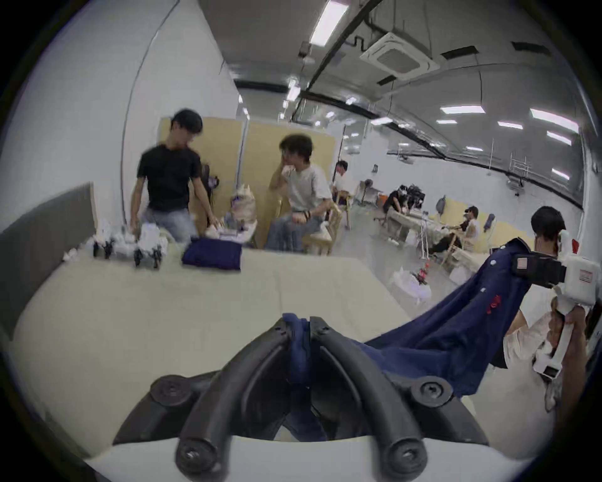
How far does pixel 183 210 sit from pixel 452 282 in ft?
11.918

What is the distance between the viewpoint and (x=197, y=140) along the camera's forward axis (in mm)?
1465

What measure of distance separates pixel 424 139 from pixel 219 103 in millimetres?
8278

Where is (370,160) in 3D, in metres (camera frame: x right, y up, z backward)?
(2.952, 3.476, -6.763)

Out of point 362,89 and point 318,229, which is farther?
point 362,89

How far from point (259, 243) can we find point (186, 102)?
2.292m

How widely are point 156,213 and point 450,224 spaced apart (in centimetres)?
610.8

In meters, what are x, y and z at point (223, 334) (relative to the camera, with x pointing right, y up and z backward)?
(-0.253, -0.302, -0.493)

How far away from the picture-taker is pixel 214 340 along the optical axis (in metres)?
0.464

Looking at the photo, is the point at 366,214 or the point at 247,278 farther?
the point at 366,214

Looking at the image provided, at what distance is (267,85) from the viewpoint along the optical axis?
175.96 inches

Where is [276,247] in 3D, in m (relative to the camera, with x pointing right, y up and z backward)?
(-0.200, -0.048, -1.411)

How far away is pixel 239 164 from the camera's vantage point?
1710 mm

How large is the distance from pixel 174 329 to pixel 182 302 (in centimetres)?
13.2

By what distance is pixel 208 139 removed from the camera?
150.1cm

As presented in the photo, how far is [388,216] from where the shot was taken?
4.195 metres

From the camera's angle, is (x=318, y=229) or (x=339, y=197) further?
(x=339, y=197)

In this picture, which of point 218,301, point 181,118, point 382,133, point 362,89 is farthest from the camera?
point 382,133

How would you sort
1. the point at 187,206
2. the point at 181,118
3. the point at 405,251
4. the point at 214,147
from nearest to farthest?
the point at 181,118, the point at 187,206, the point at 214,147, the point at 405,251

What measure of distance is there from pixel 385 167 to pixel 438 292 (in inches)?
262.96

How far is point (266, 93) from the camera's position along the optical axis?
487.2 cm

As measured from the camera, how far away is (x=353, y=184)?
3.204 m

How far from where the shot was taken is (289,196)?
1.489 metres
